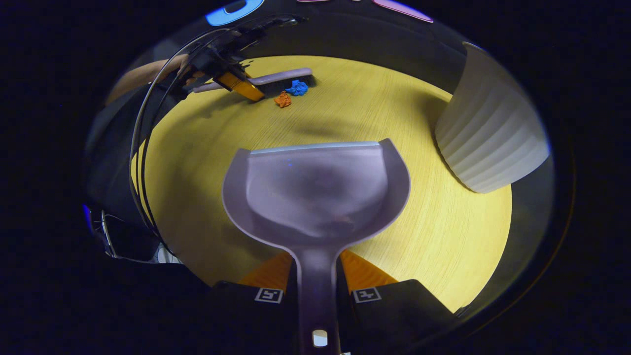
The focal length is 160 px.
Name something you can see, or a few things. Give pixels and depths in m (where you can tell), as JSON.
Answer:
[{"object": "lilac dustpan", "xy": [316, 192], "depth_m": 0.168}, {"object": "yellow desk", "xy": [384, 104], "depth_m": 0.254}, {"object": "white ribbed garbage bin", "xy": [490, 143]}, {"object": "broom", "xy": [276, 78], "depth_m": 0.241}]

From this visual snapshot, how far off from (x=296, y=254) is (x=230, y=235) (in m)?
0.124

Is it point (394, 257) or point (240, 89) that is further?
point (240, 89)

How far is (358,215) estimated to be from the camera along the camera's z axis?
0.154 metres

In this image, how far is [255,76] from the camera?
34.2 cm

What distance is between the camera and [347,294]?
67 mm

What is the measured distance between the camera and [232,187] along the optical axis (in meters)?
0.156

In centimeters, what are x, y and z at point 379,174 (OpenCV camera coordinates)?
(7.1, -0.8, 16.5)

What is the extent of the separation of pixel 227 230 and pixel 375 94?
1.255 feet

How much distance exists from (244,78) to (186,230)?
321mm

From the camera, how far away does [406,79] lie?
307 mm

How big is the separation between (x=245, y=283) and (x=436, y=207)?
0.761 ft

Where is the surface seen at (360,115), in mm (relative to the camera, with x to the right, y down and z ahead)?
(76, -128, 243)

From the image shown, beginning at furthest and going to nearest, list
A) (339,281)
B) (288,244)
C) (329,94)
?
(329,94) → (288,244) → (339,281)

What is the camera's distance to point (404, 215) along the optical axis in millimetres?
170

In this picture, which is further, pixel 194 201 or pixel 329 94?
pixel 329 94

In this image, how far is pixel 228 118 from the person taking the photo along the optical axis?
27.0cm

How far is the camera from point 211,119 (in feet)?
0.913
